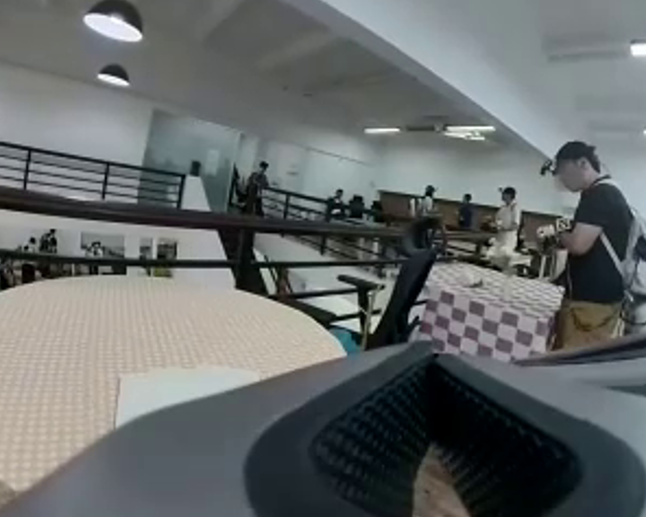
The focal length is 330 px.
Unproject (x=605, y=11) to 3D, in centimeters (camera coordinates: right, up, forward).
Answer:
(289.8, 262.8, 199.7)

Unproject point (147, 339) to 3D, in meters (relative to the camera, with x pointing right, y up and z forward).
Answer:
(-0.464, -0.218, 0.889)

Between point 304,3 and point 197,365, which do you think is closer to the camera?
point 197,365

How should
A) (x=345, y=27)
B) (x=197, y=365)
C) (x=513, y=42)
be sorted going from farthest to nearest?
(x=513, y=42)
(x=345, y=27)
(x=197, y=365)

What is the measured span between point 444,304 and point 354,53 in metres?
5.123

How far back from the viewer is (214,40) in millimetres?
5898

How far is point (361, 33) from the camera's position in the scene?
175.3 centimetres

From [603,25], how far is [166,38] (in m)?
7.591

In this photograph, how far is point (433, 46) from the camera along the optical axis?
2.005 metres

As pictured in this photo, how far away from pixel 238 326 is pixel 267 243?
629.2 centimetres

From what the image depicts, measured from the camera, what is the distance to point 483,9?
2.283 meters

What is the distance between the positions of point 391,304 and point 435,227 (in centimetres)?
36.4

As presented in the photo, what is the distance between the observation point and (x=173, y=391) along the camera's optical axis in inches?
27.55

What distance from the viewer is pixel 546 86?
3413 millimetres

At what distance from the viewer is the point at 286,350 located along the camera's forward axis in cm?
95.4

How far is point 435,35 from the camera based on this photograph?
2.003 m

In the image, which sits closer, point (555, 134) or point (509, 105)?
point (509, 105)

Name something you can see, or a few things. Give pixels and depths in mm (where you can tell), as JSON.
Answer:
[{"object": "white sheet", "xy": [184, 391], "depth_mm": 709}, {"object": "black shirt", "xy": [590, 256]}]
